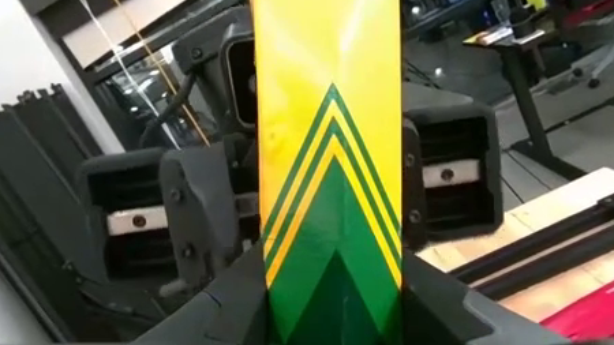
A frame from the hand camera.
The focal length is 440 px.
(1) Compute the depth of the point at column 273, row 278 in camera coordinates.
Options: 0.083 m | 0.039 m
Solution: 0.083 m
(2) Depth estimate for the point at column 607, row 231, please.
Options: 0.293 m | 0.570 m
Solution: 0.570 m
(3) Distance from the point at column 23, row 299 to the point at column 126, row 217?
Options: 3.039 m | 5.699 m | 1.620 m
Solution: 3.039 m
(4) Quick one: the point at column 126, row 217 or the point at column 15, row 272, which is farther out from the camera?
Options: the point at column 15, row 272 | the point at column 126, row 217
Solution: the point at column 15, row 272
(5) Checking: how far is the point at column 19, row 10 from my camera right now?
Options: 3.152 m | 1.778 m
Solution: 3.152 m
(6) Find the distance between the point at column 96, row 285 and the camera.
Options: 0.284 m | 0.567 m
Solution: 0.567 m
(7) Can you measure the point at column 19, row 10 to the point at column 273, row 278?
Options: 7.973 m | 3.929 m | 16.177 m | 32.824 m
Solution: 3.929 m
